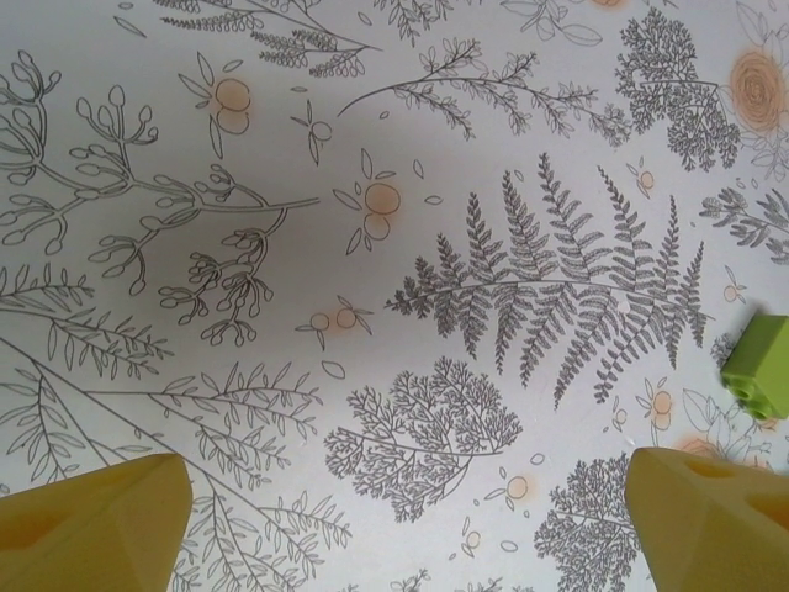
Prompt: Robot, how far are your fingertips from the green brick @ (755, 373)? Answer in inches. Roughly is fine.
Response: 8 in

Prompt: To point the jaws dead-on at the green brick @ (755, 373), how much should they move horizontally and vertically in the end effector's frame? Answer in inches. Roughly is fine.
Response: right by 6 in; down by 2 in

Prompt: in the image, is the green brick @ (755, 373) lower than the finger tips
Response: no

